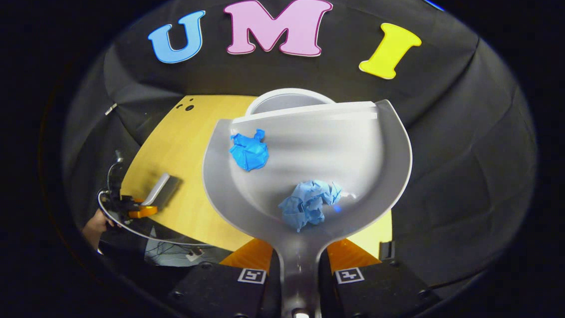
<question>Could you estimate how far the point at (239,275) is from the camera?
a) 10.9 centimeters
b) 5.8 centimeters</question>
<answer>b</answer>
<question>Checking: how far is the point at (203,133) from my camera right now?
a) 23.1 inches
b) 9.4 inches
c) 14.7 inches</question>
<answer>c</answer>
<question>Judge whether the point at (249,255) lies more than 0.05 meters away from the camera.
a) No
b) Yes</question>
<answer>b</answer>
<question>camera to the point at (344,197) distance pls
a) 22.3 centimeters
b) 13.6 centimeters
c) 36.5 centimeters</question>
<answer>b</answer>
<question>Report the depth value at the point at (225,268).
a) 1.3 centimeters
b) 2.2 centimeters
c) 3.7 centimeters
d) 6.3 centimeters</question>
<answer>d</answer>
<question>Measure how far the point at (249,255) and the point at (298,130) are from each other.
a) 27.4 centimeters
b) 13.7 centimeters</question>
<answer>b</answer>
